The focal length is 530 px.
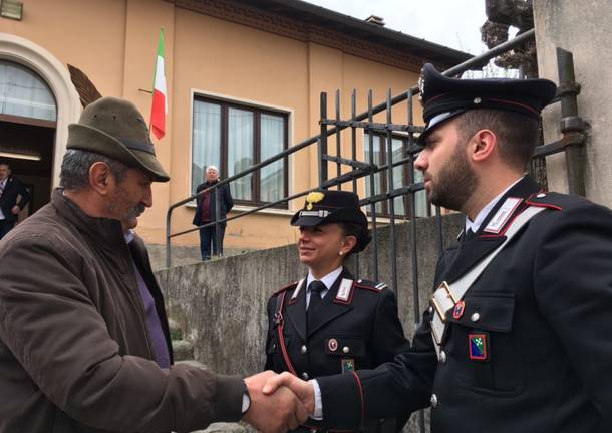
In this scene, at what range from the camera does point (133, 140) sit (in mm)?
1900

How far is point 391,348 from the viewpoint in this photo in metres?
2.42

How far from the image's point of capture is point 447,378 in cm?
146

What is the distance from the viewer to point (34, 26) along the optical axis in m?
7.90

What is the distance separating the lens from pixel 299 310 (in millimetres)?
2645

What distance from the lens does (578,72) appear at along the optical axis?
7.35 feet

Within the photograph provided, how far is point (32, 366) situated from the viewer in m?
1.41

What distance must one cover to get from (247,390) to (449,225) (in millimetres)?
1547

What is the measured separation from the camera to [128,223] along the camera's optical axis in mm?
1980

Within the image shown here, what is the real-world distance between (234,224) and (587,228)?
8049mm

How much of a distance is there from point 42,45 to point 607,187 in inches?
324

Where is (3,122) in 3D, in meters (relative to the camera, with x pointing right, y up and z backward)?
(-4.87, 1.52, -8.48)

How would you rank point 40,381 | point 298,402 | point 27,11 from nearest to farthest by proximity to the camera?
point 40,381, point 298,402, point 27,11

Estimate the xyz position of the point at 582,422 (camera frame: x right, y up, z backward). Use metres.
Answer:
(0.62, -0.46, -1.18)

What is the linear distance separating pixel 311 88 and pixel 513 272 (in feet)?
30.1

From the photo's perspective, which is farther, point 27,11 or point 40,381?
point 27,11

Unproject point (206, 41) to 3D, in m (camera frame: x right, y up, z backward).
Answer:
(-1.75, 3.07, -9.24)

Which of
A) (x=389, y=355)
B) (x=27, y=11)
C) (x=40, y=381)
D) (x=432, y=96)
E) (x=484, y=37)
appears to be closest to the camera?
(x=40, y=381)

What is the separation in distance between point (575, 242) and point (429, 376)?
33.0 inches

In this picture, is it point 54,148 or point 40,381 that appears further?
point 54,148

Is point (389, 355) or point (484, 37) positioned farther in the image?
point (484, 37)

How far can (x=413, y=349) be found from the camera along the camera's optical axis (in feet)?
6.30

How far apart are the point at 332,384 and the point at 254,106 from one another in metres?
8.30
